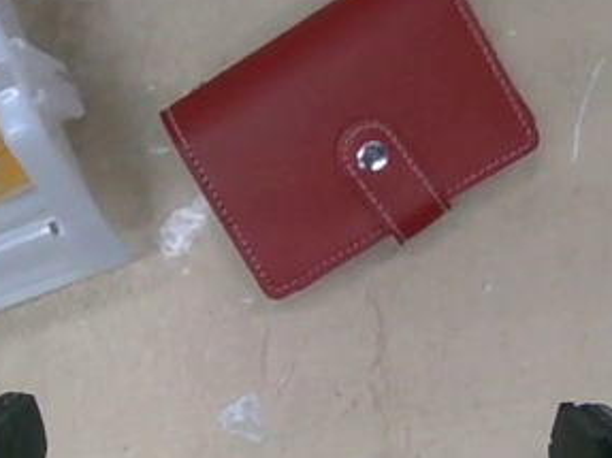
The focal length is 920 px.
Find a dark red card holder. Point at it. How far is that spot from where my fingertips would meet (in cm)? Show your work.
Where the fingertips would meet: pixel (294, 416), depth ~ 14.8 cm
Dark red card holder: pixel (363, 120), depth ~ 29.4 cm
Forward = object depth - fingertip depth = 29.4 - 14.8 = 14.6 cm
Right of the fingertips ~ 1.5 cm
Down from the fingertips ~ -7.0 cm
Straight-line distance = sqrt(forward**2 + right**2 + down**2) = sqrt(14.6**2 + 1.5**2 + (-7.0)**2) = 16.3 cm
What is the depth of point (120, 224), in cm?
31.8
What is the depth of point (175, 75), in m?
0.32
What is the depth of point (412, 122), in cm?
29.7
